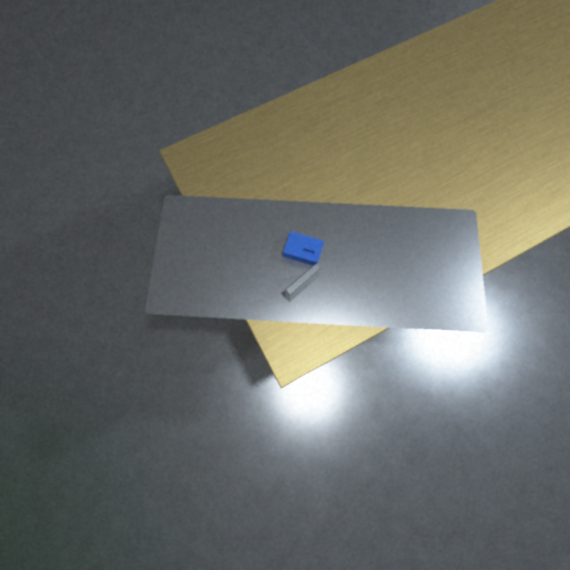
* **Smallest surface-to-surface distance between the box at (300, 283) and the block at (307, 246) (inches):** 0.5
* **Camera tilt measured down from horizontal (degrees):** 74
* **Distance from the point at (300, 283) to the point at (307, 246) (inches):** 3.3
